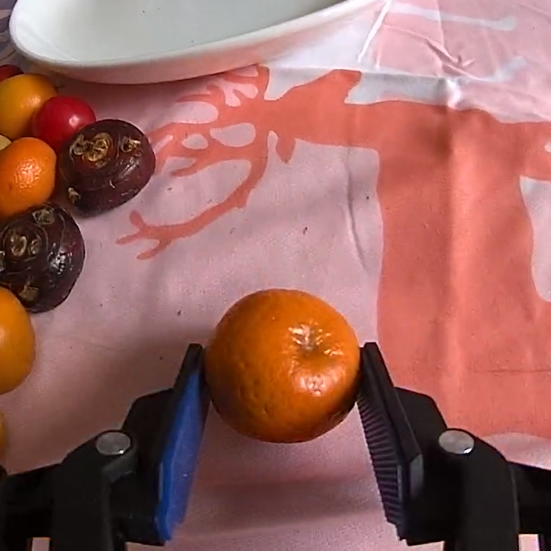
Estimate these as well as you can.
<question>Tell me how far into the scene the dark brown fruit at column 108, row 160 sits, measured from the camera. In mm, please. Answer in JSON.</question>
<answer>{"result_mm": 163}</answer>
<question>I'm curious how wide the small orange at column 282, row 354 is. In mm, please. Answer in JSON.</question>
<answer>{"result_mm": 36}</answer>
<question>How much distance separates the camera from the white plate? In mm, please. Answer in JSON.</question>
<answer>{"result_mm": 231}</answer>
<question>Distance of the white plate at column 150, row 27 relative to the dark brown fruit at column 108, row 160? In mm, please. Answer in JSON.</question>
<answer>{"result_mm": 114}</answer>
